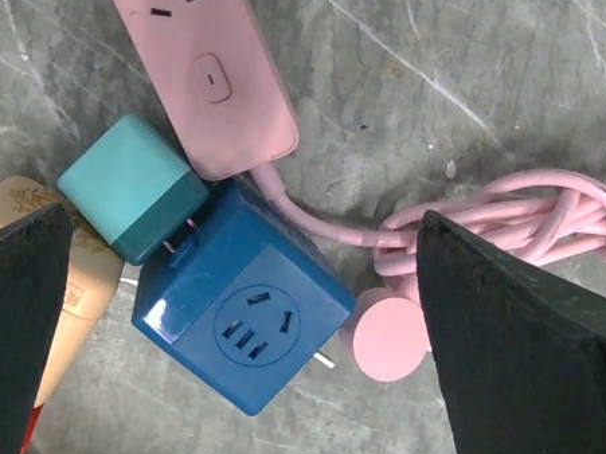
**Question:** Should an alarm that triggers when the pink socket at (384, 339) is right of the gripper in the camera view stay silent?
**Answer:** no

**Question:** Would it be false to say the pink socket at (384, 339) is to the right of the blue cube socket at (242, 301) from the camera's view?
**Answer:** no

